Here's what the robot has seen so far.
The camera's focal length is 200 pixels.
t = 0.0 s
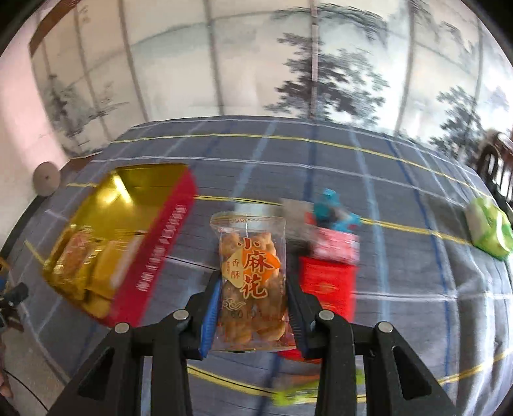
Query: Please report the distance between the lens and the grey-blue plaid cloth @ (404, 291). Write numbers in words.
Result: seven inches
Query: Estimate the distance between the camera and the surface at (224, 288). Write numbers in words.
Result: four inches
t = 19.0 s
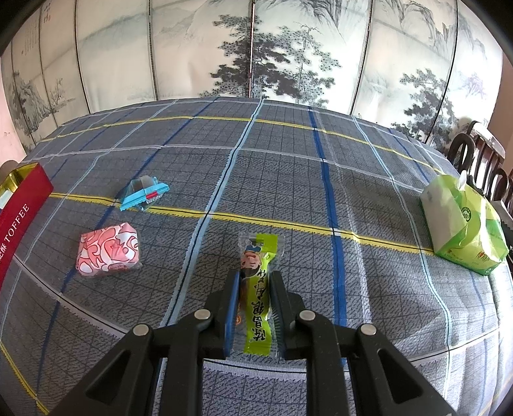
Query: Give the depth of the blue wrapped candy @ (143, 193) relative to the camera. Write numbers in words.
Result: six inches
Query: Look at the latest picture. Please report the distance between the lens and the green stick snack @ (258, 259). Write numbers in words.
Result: five inches
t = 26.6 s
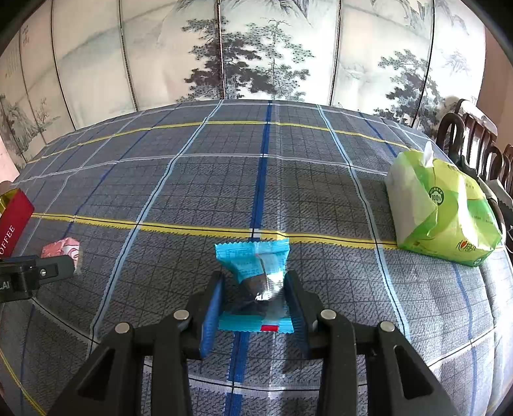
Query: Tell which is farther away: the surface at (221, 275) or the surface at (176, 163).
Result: the surface at (176, 163)
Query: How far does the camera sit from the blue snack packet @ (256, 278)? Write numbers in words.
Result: four inches
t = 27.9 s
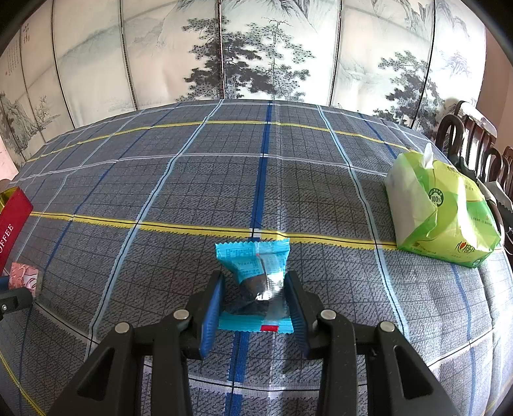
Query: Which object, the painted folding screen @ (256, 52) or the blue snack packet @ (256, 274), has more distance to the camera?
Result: the painted folding screen
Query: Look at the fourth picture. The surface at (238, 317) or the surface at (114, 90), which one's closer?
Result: the surface at (238, 317)
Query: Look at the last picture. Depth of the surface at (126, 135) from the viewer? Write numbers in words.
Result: twelve inches
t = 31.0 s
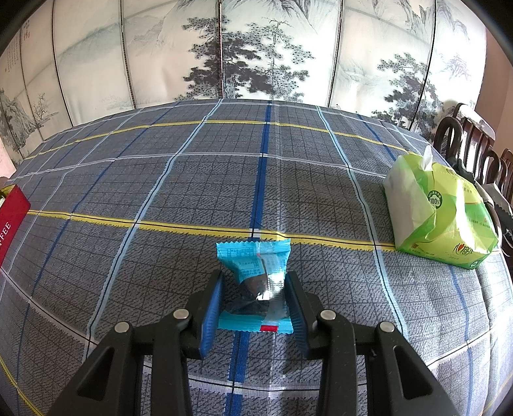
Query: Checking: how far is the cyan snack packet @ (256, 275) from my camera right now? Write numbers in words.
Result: four inches
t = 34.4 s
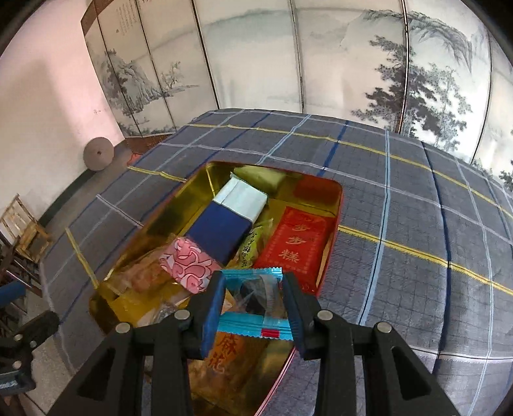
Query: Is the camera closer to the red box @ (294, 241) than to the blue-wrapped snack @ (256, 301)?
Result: no
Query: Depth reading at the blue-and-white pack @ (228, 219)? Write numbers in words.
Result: eight inches
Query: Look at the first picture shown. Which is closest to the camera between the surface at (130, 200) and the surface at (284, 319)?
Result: the surface at (284, 319)
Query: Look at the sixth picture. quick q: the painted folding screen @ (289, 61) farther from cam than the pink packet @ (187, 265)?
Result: yes
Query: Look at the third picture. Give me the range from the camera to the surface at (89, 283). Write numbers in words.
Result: four inches
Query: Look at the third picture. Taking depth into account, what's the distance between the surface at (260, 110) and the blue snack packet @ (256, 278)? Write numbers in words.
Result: thirteen inches
